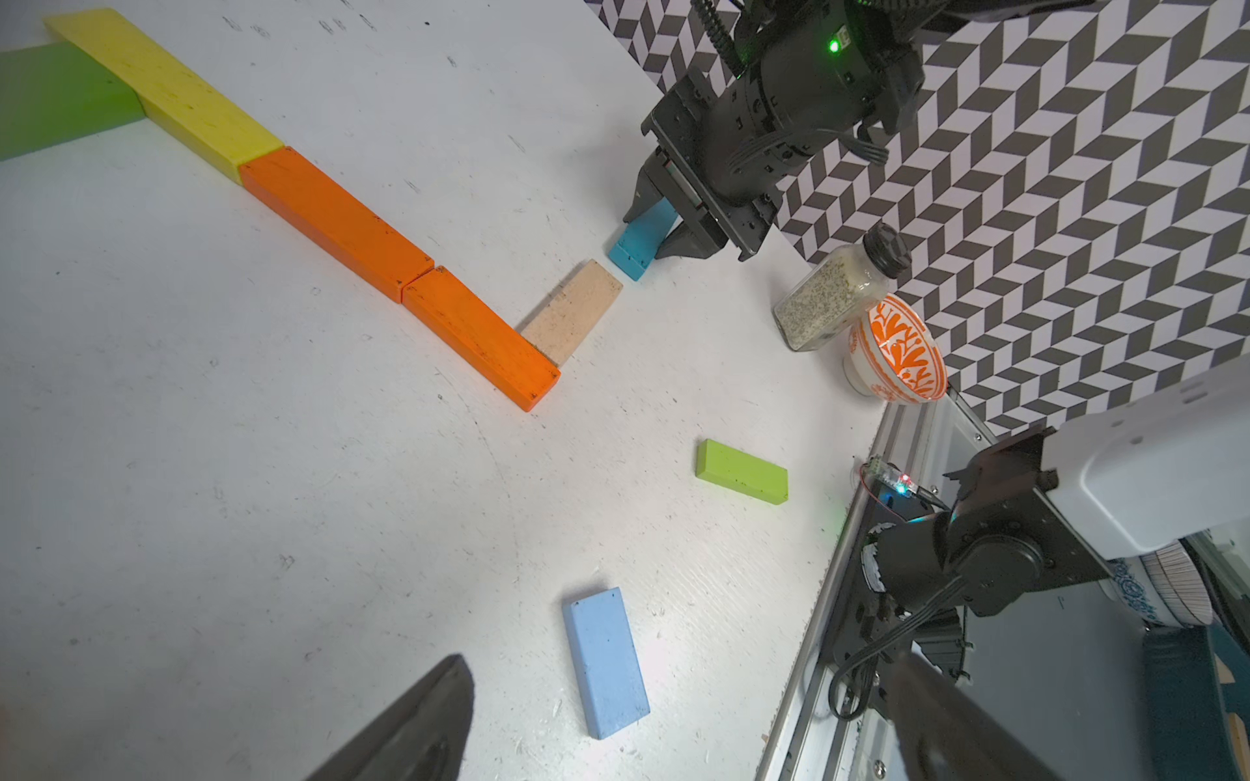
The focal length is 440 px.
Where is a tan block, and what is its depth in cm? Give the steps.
Pixel: (573, 321)
Opposite edges: (555, 294), (592, 327)
Size in the image = √((592 − 555)² + (327 − 294)²) = 50 px
Actual size ≈ 3.1 cm
Distance from the camera = focal length × actual size / size in the image = 440 × 3.1 / 50 = 27.3 cm
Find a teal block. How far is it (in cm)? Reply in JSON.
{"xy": [636, 250], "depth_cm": 34.0}
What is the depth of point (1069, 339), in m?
0.474
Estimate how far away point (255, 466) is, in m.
0.187
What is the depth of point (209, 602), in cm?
16.5
